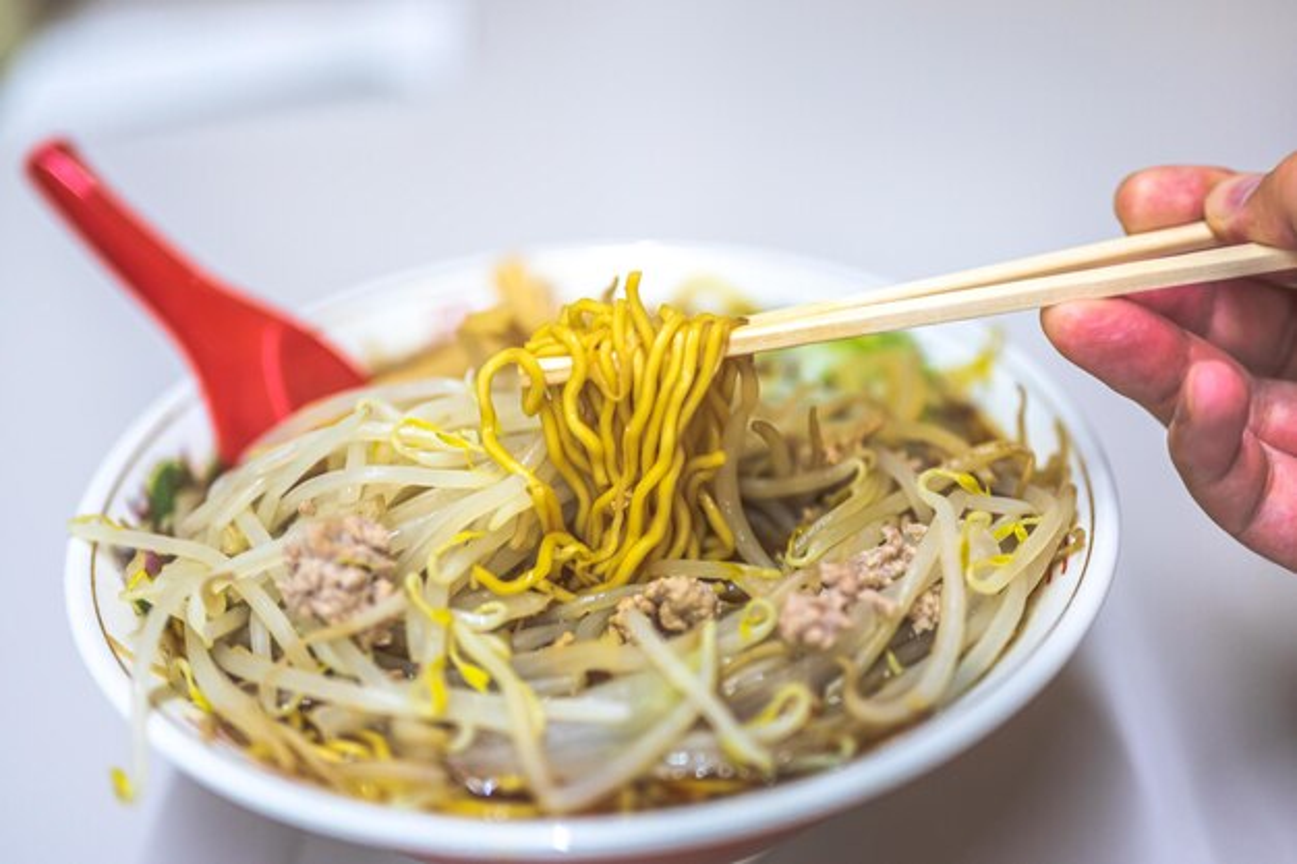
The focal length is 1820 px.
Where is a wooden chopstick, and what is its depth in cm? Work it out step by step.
Position in the image: (1018, 268)
Endpoints: (748, 322), (1213, 235)
Size in pixels = sqrt((1213 - 748)**2 + (322 - 235)**2) = 473 px
Physical size ~ 9.3 cm
Depth = focal length * physical size / size in pixels = 1820 * 9.3 / 473 = 35.8 cm
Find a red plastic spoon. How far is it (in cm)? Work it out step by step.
Position in the image: (197, 309)
Endpoints: (32, 156), (301, 405)
Size in pixels = sqrt((301 - 32)**2 + (405 - 156)**2) = 367 px
Physical size ~ 8.7 cm
Depth = focal length * physical size / size in pixels = 1820 * 8.7 / 367 = 43.1 cm
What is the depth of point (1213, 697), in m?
0.390
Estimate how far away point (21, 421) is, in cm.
50.2
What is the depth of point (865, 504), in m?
0.367
